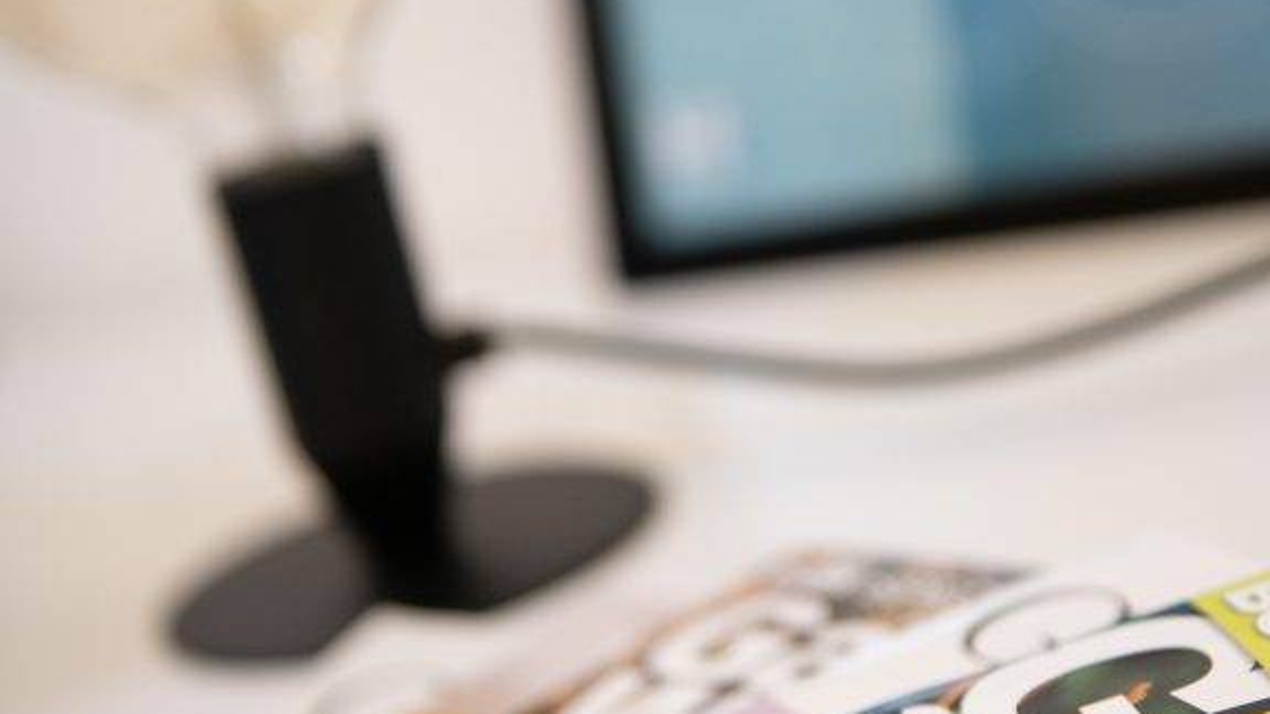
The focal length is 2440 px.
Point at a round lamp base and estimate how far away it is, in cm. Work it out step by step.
Pixel: (442, 571)
Edges: (175, 631), (649, 496)
Apparent size = sqrt((649 - 175)^2 + (631 - 496)^2) = 493 px
True size: about 10.3 cm
Distance = focal length * true size / apparent size = 2440 * 10.3 / 493 = 51.0 cm
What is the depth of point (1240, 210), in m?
0.595
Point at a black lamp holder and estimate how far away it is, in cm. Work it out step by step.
Pixel: (375, 433)
Edges: (294, 157), (426, 604)
Apparent size = sqrt((426 - 294)^2 + (604 - 157)^2) = 466 px
True size: about 9.5 cm
Distance = focal length * true size / apparent size = 2440 * 9.5 / 466 = 49.7 cm
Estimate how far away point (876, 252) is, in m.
0.624
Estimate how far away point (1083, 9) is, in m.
0.599
